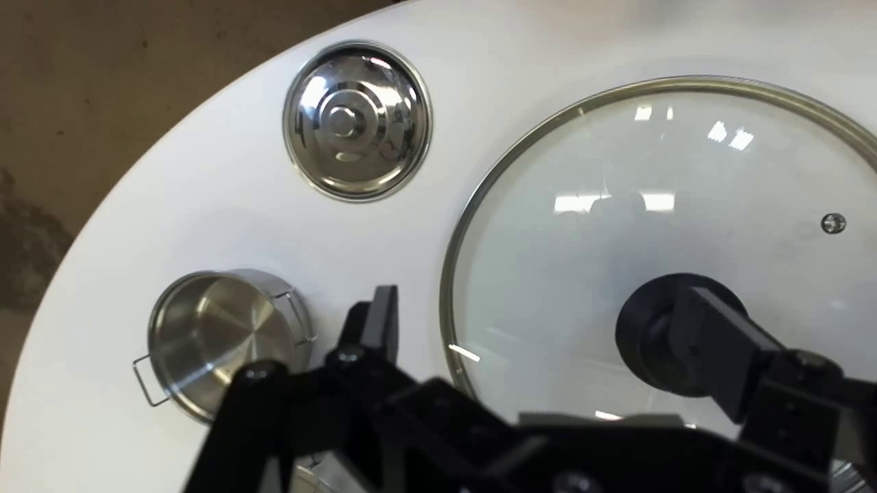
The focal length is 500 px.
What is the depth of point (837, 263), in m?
0.256
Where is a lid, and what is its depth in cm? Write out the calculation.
Position in the image: (357, 105)
Endpoints: (309, 62), (406, 179)
Apparent size = √((406 − 309)² + (179 − 62)²) = 152 px
True size ≈ 9.1 cm
Distance = focal length × true size / apparent size = 500 × 9.1 / 152 = 29.9 cm
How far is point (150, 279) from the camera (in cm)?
35.5
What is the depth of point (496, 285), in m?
0.298
